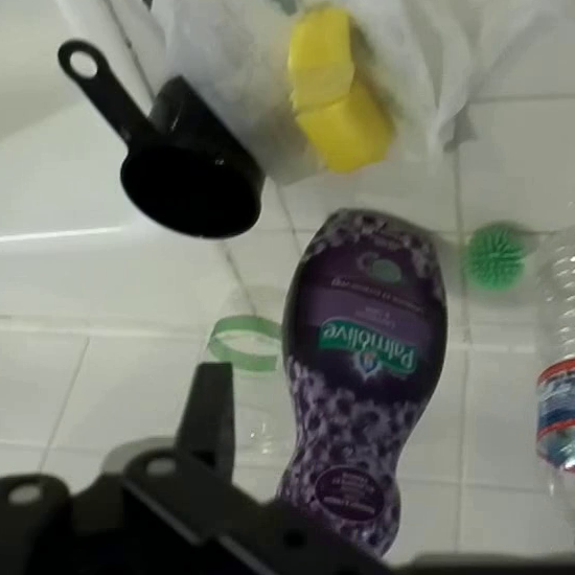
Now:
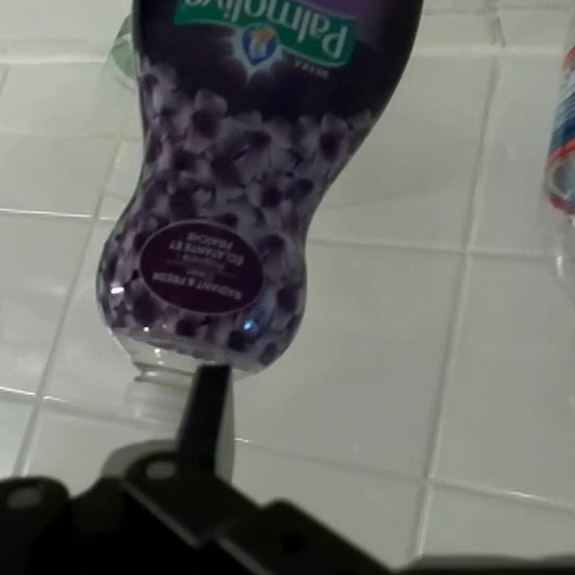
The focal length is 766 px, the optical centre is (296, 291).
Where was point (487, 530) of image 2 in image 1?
out of view
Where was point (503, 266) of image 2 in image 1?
[487, 494]
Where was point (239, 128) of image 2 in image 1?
[363, 409]
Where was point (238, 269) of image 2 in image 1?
[371, 495]
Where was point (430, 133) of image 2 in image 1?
hidden
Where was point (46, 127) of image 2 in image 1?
[125, 384]
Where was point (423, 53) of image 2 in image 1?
hidden
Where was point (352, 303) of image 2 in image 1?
hidden
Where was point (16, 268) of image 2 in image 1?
hidden
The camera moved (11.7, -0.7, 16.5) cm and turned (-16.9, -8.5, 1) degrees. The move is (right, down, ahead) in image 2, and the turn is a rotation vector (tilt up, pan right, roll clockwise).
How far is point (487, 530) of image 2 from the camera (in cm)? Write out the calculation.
Same point in image 1: out of view, so can't triangulate
Depth by eye ≈ 32.8 cm
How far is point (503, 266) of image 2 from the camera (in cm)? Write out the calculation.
Same point in image 1: (487, 494)
Lens distortion: small
Without the rotation = (487, 494) rotated by (16.9, 8.5, -1) degrees = (607, 263)
Disparity in x = 607 − 503 = 104 px
Pixels from centre = 607 − 296 = 311 px
Depth = (focal length × move right − pixels from centre × move ahead) ÷ disparity = (766 × 11.7 − 311 × 16.5) ÷ 104 = (8962.2 − 5131.5) ÷ 104 = 3830.7 ÷ 104 = 36.8 cm
